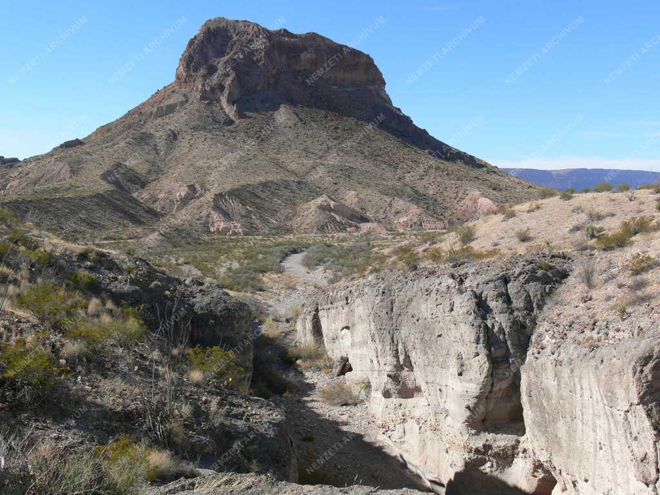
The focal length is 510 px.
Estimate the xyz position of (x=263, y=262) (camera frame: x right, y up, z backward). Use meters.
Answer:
(-4.91, -1.12, -38.00)

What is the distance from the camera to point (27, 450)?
247 inches

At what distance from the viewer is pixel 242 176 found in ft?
219

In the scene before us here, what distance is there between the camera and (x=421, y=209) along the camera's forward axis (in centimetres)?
6506

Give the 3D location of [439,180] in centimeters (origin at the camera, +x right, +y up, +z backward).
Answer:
(1590, 975, -7406)

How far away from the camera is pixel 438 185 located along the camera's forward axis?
72875 millimetres

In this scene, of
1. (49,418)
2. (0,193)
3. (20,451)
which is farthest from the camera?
(0,193)

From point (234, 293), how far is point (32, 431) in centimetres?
2006

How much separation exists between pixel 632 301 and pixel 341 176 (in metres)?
64.7

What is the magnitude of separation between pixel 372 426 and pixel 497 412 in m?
3.90

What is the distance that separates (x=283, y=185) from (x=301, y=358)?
52.2 metres

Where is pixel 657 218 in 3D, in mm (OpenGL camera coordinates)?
(8050, 720, -12570)

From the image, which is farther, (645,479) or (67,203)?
(67,203)

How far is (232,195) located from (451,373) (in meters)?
54.7

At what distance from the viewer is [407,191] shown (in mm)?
69625

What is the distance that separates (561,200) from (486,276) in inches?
382

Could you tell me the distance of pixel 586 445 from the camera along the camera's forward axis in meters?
7.15

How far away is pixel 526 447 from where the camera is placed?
8.77m

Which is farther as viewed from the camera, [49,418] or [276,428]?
[276,428]

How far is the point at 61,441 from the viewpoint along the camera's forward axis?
676 centimetres

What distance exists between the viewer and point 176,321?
13.0 metres

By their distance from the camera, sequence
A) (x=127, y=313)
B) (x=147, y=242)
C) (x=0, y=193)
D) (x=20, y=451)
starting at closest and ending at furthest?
(x=20, y=451) < (x=127, y=313) < (x=147, y=242) < (x=0, y=193)

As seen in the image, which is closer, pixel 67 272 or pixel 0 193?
pixel 67 272
